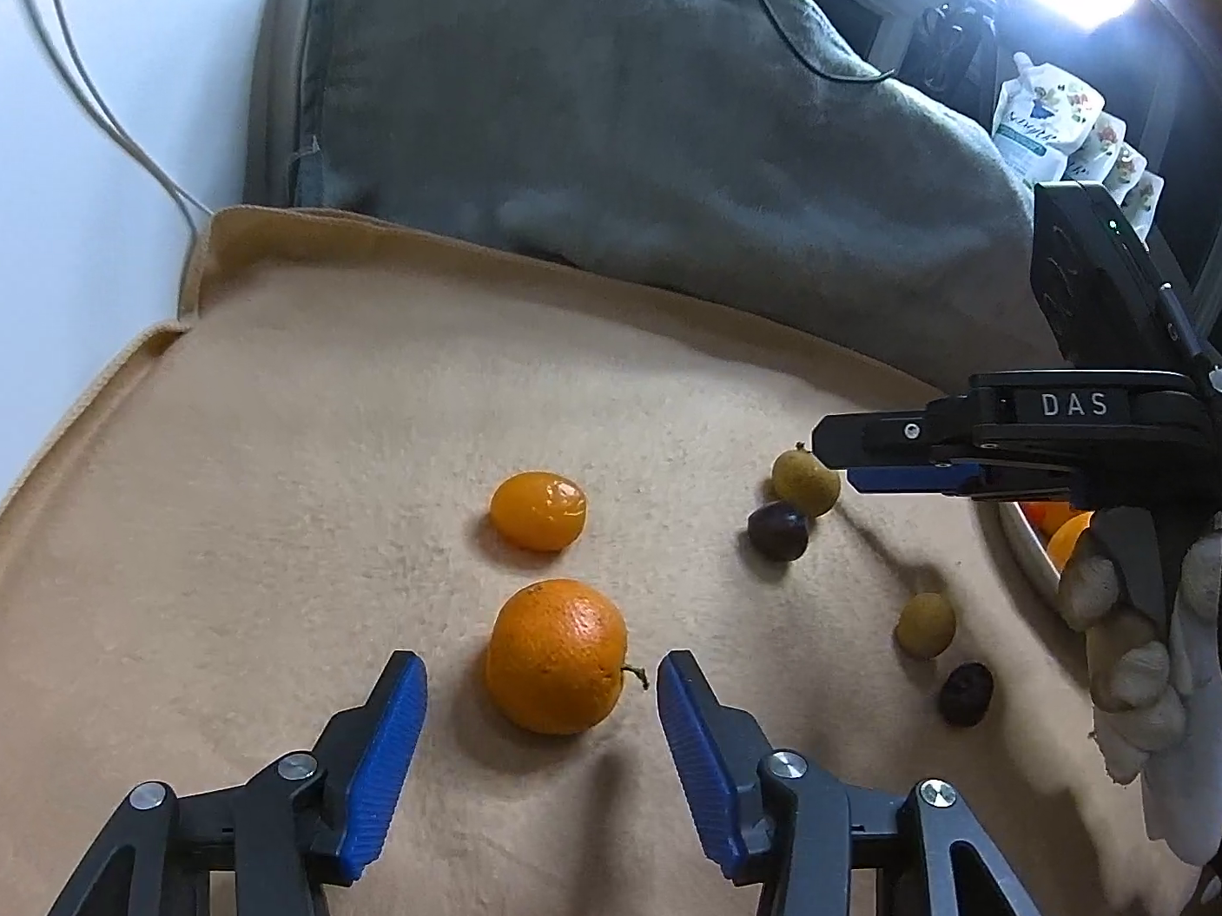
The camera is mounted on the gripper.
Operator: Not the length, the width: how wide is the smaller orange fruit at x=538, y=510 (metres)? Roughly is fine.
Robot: Width-wise, the smaller orange fruit at x=538, y=510 comes in at 0.03 m.
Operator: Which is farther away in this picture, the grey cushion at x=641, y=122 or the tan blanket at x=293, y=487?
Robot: Of the grey cushion at x=641, y=122 and the tan blanket at x=293, y=487, the more remote from the camera is the grey cushion.
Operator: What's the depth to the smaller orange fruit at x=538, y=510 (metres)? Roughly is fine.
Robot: The estimated depth of the smaller orange fruit at x=538, y=510 from the camera is 0.15 m.
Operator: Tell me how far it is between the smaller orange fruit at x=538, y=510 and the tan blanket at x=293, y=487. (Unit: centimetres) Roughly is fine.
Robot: The straight-line distance between the smaller orange fruit at x=538, y=510 and the tan blanket at x=293, y=487 is 8 cm.
